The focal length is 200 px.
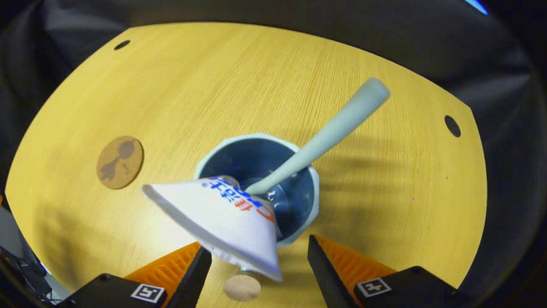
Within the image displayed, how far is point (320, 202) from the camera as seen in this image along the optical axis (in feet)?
0.67

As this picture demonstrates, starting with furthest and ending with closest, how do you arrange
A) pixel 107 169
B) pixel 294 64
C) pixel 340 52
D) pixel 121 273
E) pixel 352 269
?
pixel 340 52 → pixel 294 64 → pixel 107 169 → pixel 121 273 → pixel 352 269

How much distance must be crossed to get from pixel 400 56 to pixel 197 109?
18.60 inches

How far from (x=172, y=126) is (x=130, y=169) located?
8.8cm

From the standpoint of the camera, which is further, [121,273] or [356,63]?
[356,63]

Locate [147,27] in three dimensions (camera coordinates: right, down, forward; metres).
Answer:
(-0.386, -0.462, 0.400)

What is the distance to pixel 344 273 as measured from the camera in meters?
0.09

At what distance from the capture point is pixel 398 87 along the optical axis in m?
0.31

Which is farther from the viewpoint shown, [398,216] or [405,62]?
[405,62]

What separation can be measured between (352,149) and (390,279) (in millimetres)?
191

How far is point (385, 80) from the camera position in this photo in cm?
31.4

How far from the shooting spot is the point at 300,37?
1.199 feet

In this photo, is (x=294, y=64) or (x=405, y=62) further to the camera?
(x=405, y=62)

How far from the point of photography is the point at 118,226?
6.84 inches

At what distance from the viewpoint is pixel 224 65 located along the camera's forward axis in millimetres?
300

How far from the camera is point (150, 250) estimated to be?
6.61 inches

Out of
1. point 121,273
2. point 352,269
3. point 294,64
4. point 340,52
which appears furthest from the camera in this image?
point 340,52

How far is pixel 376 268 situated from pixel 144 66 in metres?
0.48

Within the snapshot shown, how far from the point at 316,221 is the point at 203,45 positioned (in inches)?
16.18

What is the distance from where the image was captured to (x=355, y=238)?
0.612 ft

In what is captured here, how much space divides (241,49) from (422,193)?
1.344ft

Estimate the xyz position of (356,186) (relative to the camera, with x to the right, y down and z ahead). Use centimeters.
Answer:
(9.8, 4.2, 21.4)

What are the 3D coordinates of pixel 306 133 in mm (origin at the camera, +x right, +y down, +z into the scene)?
(42, -29, 244)
